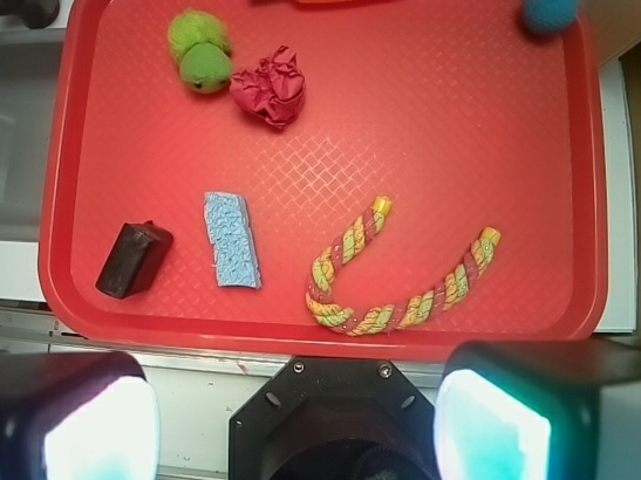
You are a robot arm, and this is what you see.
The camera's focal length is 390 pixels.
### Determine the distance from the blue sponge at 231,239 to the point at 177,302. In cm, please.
around 6.5 cm

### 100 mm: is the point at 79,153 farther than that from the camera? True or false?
true

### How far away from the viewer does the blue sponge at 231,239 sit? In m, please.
around 0.270 m

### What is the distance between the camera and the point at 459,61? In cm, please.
around 31.0 cm

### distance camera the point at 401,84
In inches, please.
around 12.0 in

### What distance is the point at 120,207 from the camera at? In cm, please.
around 28.3 cm

